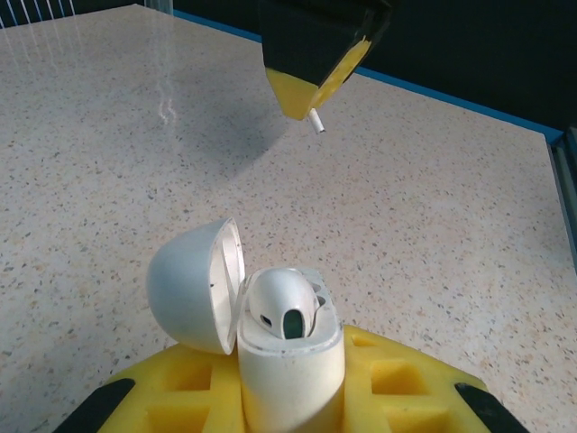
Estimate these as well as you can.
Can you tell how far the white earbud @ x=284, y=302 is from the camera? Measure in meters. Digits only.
0.062
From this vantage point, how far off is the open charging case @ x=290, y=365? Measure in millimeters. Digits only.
58
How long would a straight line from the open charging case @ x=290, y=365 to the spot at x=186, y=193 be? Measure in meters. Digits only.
0.239
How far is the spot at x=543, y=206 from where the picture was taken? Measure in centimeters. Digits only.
33.9
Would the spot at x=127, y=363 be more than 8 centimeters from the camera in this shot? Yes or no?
Yes
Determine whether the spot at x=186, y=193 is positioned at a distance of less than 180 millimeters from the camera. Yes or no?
No
